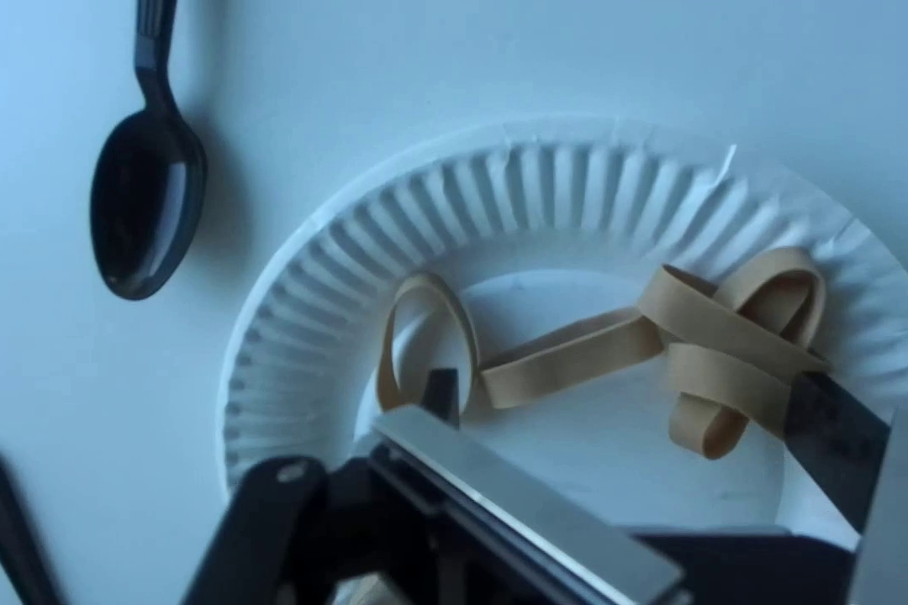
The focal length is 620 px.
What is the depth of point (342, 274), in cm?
18.4
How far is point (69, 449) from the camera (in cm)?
23.4
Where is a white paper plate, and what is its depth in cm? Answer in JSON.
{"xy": [556, 180], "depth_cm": 16.7}
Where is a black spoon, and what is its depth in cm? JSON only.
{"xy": [139, 205], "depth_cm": 18.6}
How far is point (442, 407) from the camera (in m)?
0.130
